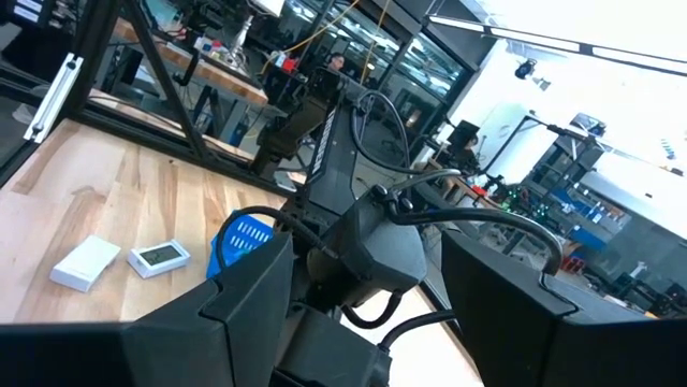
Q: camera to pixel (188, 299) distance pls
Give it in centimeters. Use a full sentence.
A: The distance between the lens and pixel (188, 299) is 6.5 centimeters.
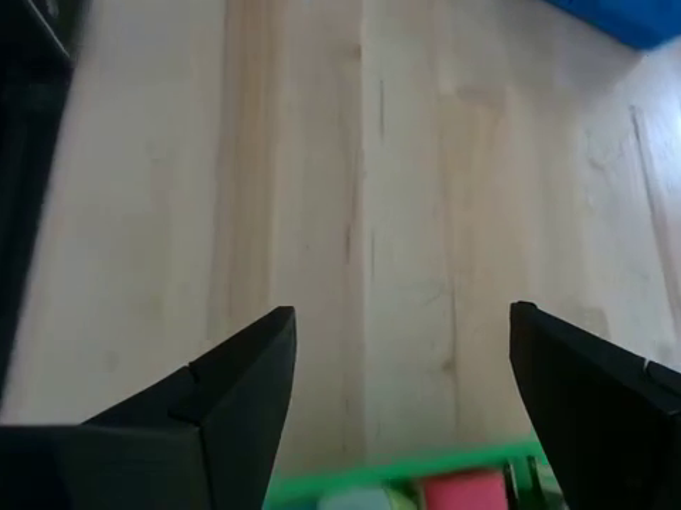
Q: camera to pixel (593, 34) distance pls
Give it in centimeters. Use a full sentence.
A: The distance between the lens and pixel (593, 34) is 29.7 centimeters.
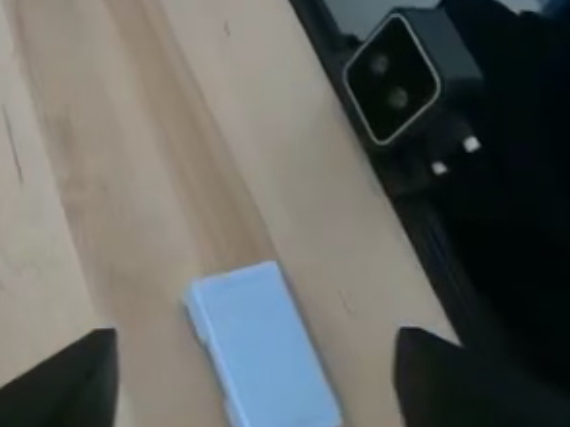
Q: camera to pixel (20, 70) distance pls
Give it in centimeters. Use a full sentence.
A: The distance between the lens and pixel (20, 70) is 23.5 centimeters.
